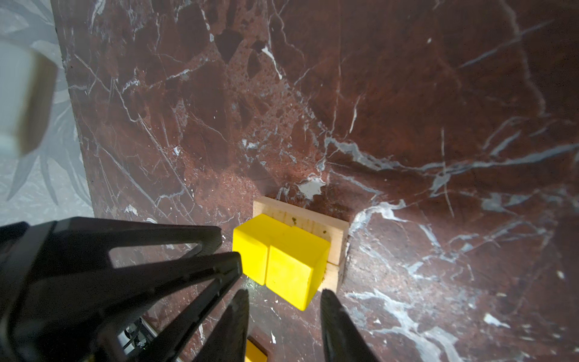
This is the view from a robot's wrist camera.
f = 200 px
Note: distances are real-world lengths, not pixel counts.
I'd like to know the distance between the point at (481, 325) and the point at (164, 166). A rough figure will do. ~0.31m
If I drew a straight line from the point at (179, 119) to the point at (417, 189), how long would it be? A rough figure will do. ~0.23m
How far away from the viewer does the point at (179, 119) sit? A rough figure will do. ~0.23m
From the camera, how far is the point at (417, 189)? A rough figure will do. ~0.12m
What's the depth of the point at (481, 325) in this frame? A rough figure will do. ~0.11m
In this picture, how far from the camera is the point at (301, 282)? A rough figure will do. ~0.12m
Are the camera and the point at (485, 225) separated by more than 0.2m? no
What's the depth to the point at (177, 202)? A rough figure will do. ~0.26m
